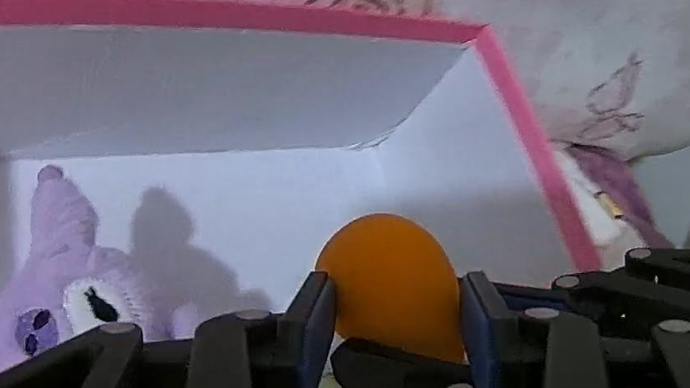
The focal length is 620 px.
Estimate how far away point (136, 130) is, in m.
0.26
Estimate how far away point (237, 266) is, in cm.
27.4
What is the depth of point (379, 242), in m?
0.16
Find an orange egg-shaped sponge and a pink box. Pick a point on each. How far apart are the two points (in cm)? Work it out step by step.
Orange egg-shaped sponge: at (395, 280), depth: about 15.5 cm
Pink box: at (224, 135), depth: about 28.7 cm
Gap across the image: about 9.0 cm
Depth gap = 28.7 - 15.5 = 13.2 cm
Distance = sqrt(gap across the image^2 + depth gap^2) = sqrt(9.0^2 + 13.2^2) = 16.0 cm
